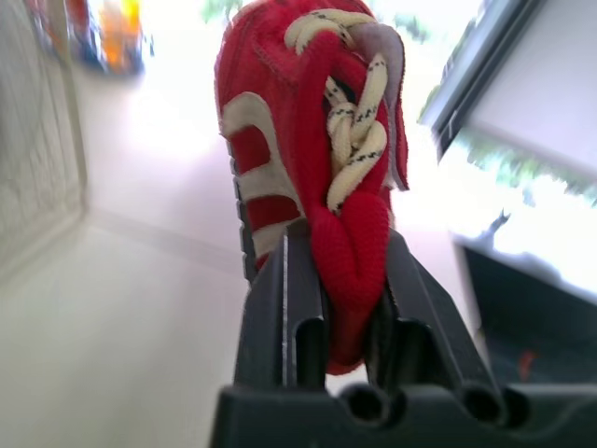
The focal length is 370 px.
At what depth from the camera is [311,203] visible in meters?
0.075

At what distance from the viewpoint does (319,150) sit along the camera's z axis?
0.252ft

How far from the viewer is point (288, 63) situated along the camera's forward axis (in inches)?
3.42

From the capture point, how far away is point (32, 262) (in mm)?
215

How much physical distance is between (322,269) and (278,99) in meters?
0.045

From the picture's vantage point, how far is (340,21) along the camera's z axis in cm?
8.9

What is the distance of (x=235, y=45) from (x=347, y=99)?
45 mm

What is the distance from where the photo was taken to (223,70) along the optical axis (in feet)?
0.370

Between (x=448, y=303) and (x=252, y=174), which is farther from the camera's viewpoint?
(x=252, y=174)

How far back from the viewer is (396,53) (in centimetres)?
8.4

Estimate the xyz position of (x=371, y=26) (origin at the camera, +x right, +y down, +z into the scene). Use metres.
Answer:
(0.017, -0.047, 0.086)

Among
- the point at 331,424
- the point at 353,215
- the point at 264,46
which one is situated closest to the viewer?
the point at 331,424

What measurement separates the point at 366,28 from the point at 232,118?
0.046m

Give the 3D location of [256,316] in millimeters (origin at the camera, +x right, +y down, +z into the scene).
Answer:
(-7, 15, 60)

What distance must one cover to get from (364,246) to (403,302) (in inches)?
0.47

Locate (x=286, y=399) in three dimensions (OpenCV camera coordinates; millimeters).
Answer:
(-2, 24, 50)

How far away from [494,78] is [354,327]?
0.720 meters

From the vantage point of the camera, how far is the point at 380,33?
0.275ft

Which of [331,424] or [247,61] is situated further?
[247,61]

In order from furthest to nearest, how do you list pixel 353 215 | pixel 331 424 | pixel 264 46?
pixel 264 46
pixel 353 215
pixel 331 424

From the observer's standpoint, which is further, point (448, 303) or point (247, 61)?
point (247, 61)

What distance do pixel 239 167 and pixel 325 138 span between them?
0.141 ft

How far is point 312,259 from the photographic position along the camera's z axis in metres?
0.069
